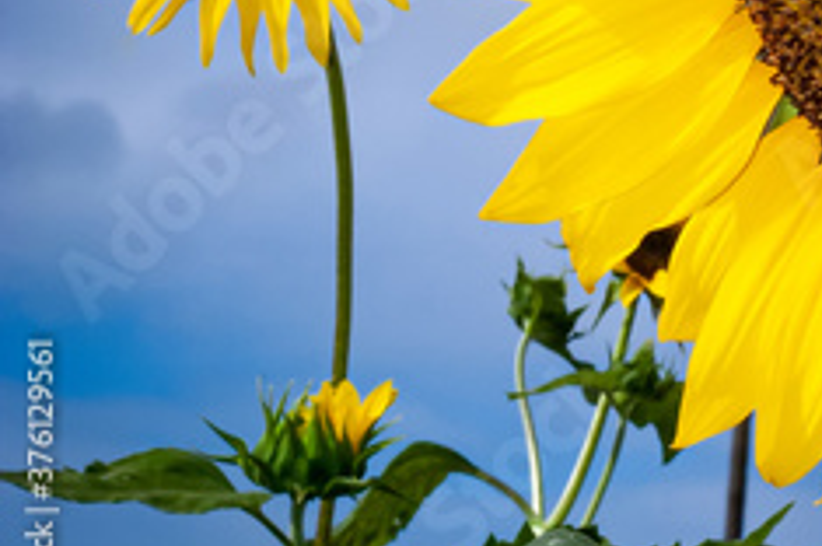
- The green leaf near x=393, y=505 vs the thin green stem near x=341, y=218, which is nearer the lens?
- The green leaf
